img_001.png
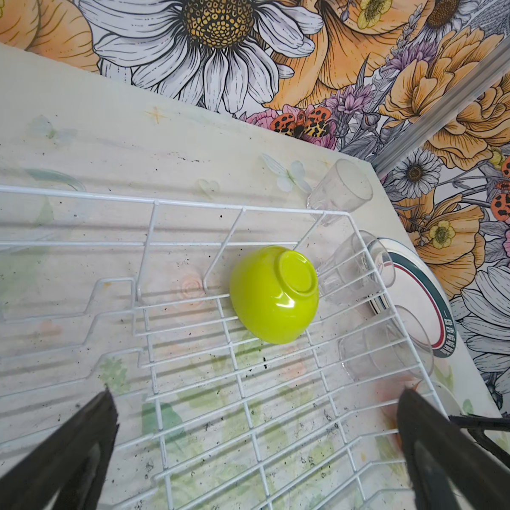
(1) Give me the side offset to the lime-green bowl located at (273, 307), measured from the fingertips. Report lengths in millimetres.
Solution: right 18 millimeters
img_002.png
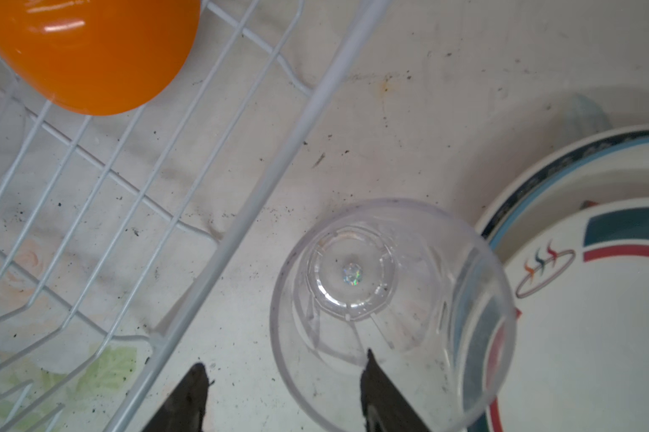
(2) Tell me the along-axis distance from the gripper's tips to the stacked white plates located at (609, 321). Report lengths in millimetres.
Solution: 46 millimeters
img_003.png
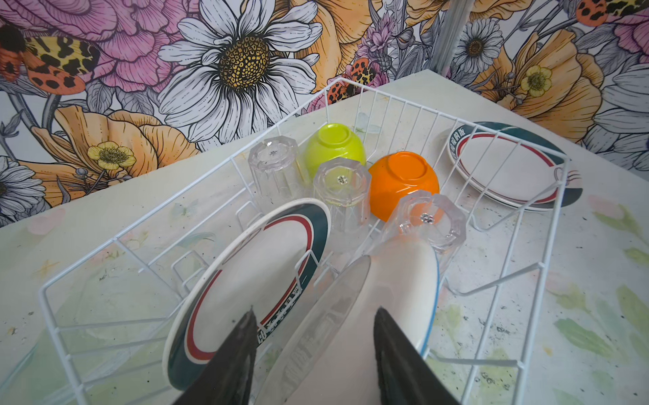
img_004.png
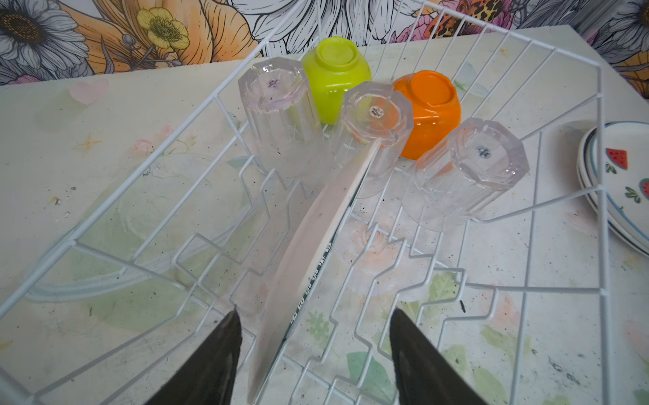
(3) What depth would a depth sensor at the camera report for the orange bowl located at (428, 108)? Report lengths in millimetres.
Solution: 261 millimeters
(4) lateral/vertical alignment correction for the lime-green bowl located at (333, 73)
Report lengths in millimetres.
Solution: right 25 millimeters, up 87 millimeters
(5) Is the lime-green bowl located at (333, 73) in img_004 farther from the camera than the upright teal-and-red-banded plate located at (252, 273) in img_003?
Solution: yes
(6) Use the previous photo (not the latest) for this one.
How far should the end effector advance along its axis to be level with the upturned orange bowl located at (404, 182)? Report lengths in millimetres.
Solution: 213 millimeters
